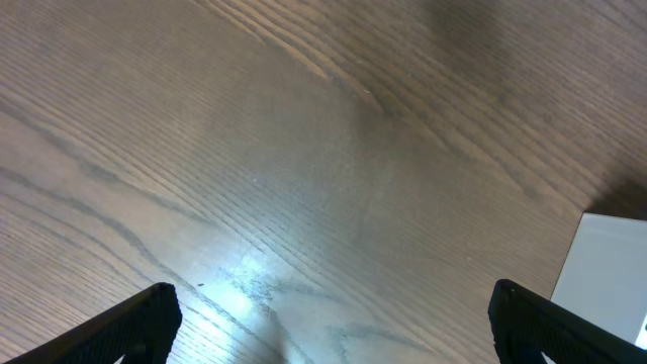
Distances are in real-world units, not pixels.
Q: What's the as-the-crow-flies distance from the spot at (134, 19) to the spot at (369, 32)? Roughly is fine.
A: About 23 centimetres.
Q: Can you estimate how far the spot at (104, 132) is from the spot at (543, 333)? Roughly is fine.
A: About 38 centimetres.
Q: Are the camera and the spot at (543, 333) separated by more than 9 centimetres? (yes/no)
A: No.
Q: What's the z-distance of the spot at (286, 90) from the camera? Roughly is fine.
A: About 32 centimetres.
